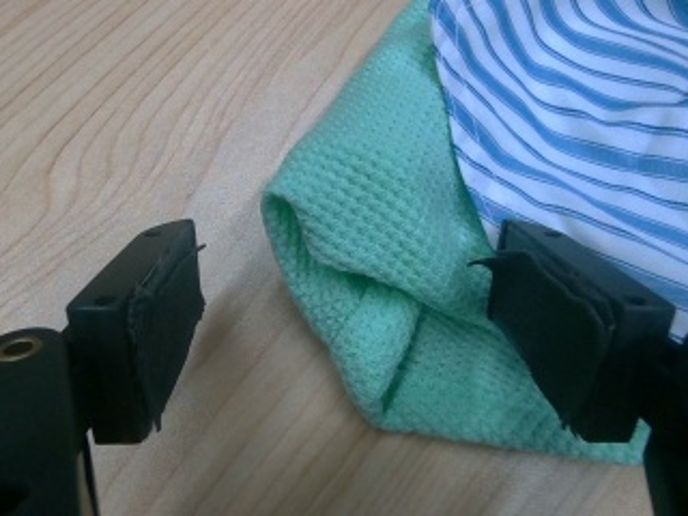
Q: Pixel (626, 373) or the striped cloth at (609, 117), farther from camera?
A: the striped cloth at (609, 117)
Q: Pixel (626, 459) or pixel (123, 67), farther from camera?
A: pixel (123, 67)
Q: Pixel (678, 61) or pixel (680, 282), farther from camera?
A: pixel (678, 61)
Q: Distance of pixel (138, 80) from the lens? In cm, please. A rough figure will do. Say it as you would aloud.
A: thirteen centimetres
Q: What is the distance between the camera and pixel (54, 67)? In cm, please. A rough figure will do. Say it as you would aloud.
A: thirteen centimetres
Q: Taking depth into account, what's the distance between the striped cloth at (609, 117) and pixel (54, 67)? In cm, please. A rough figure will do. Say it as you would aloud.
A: fifteen centimetres
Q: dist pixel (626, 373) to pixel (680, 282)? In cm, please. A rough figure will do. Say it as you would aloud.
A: four centimetres
